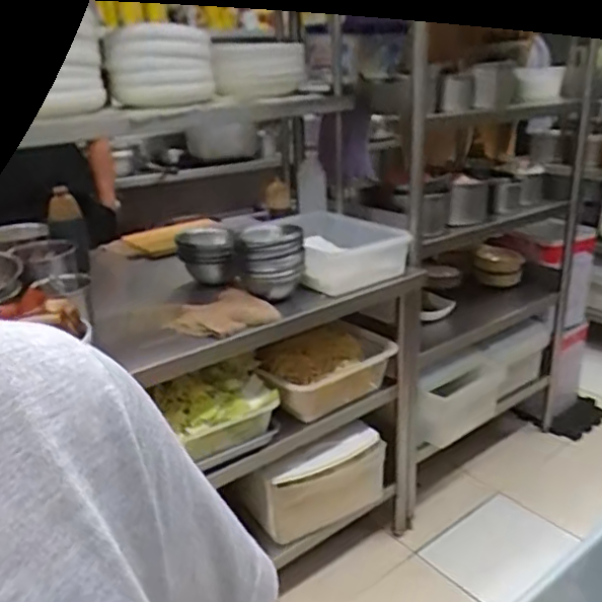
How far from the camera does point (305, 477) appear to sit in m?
1.582

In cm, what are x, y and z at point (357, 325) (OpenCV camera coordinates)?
(15.3, 6.7, 167.9)

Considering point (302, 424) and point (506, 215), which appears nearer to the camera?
point (302, 424)

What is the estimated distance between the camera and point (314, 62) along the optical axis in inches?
57.77

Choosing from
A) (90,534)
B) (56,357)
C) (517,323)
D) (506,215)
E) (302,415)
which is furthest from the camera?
(517,323)

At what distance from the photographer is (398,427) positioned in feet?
5.688

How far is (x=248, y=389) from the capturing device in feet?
4.417

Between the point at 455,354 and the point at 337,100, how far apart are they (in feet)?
2.629

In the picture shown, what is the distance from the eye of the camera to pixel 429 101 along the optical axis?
129.6 cm

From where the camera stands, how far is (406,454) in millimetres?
1761

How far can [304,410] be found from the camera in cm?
145.8

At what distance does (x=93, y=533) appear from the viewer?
182 millimetres

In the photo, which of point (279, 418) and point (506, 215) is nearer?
point (279, 418)

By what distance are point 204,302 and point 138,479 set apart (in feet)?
3.903

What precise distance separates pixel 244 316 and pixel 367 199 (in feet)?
2.074

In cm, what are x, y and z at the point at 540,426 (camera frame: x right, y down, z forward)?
(92.8, 48.5, 239.2)

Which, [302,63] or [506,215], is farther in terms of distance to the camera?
[506,215]

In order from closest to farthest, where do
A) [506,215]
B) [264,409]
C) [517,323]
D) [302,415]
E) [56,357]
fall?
1. [56,357]
2. [264,409]
3. [302,415]
4. [506,215]
5. [517,323]

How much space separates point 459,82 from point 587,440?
5.171 ft

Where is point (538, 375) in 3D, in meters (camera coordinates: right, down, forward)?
(0.873, 0.274, 2.270)

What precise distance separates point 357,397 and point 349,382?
59mm

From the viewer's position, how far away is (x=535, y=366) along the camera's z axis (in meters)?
2.224

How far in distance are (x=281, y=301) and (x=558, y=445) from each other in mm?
1510
